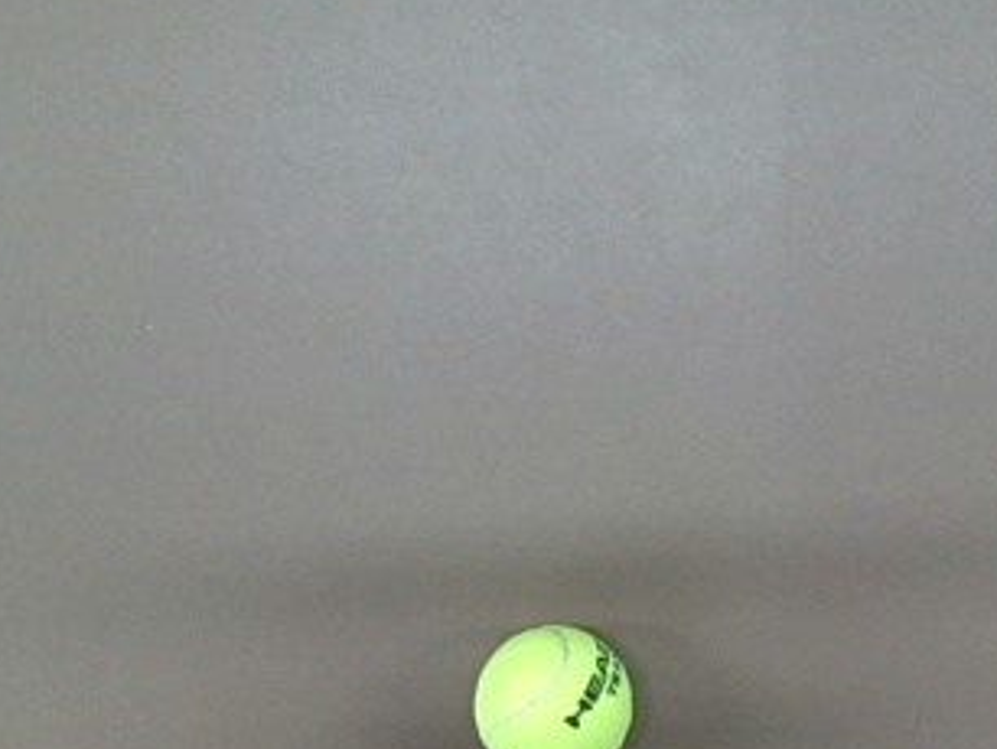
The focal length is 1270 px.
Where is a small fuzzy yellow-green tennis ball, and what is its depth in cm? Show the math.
Location: (555, 682)
Endpoints: (474, 705), (630, 705)
Apparent size = 630 − 474 = 156 px
Real size ≈ 6.1 cm
Depth = focal length × real size ÷ apparent size = 1270 × 6.1 ÷ 156 = 49.7 cm
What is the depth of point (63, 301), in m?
0.540
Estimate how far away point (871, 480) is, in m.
0.544
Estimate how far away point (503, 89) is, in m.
0.517
